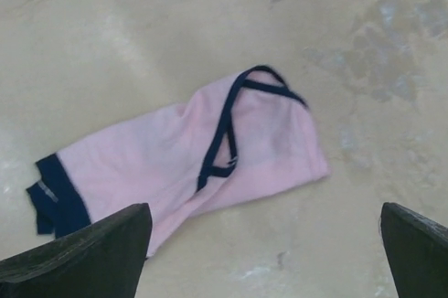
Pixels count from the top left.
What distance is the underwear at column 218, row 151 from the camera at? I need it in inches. It's about 12.2 inches away.
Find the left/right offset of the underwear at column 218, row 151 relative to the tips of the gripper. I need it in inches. 1.4 inches to the left to line up with the underwear at column 218, row 151.
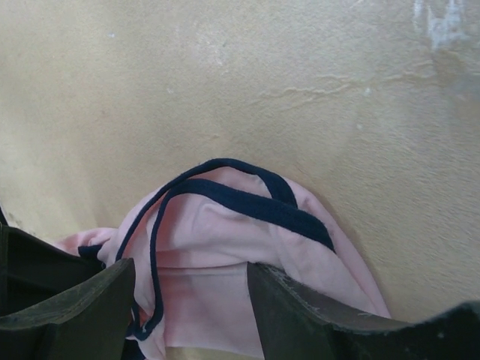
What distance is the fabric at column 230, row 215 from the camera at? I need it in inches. It's about 5.5 inches away.
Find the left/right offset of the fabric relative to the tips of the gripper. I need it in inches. 0.7 inches to the right to line up with the fabric.
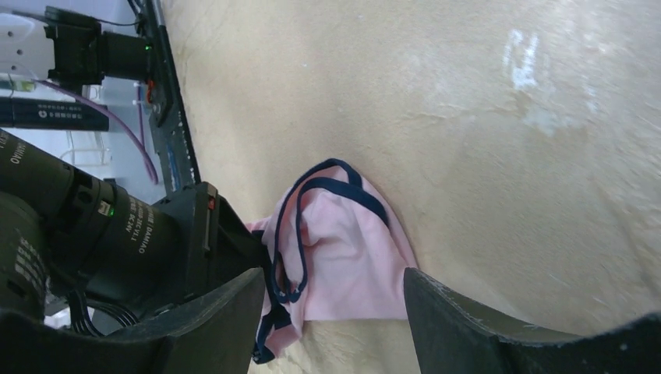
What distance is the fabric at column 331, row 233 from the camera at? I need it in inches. It's about 8.5 inches away.
